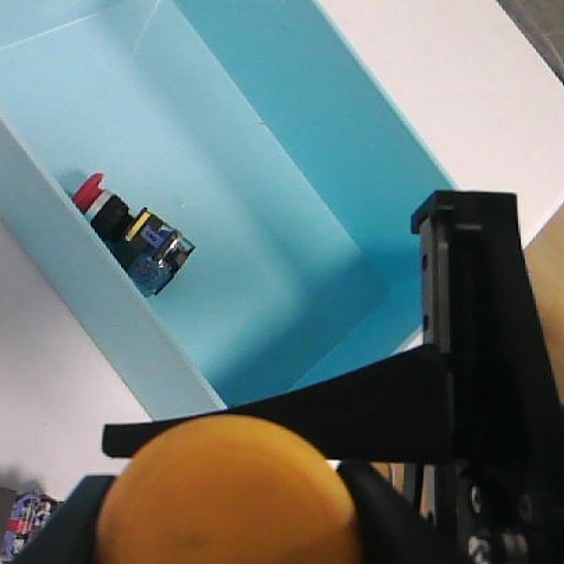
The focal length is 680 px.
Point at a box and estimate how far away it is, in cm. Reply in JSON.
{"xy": [231, 117], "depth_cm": 51.3}
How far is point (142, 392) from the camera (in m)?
0.40
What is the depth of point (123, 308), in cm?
34.8
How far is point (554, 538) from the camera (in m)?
0.13
